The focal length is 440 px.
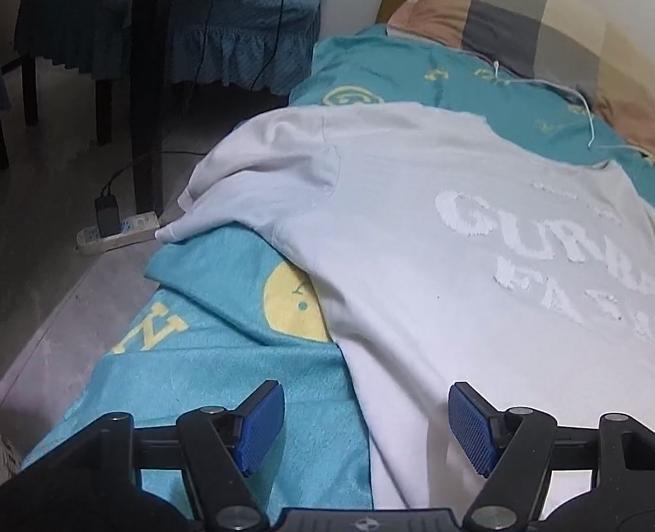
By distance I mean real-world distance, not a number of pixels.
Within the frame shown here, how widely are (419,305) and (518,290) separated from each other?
8.4cm

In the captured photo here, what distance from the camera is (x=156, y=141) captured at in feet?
2.532

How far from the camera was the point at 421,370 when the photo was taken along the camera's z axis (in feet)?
0.651

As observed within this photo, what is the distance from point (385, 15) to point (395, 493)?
1.147m

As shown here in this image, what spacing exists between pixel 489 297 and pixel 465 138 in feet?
0.827

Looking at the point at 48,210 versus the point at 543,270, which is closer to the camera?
the point at 543,270

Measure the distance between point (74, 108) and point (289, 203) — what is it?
3.969ft

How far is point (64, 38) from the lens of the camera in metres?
0.816

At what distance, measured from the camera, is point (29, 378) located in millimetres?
574

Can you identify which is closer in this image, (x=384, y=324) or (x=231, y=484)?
(x=231, y=484)

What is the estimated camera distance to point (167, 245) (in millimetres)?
339

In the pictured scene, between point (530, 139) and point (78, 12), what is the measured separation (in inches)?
38.65

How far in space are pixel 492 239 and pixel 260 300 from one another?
185 mm

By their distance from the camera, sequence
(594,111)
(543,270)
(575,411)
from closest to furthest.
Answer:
(575,411) → (543,270) → (594,111)

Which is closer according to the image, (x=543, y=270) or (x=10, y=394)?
(x=543, y=270)

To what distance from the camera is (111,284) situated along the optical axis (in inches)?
29.10

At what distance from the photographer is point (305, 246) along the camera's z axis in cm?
26.7

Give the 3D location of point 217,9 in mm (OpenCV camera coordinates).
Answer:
(-243, -542, 791)

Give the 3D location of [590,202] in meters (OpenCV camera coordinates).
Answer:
(0.289, -0.075, 0.420)

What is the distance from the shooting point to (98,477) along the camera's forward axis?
0.213ft

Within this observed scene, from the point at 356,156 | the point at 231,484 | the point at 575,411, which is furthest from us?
the point at 356,156

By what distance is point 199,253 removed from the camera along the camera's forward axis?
29.7 cm

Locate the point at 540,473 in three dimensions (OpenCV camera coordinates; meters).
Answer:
(0.039, 0.039, 0.068)
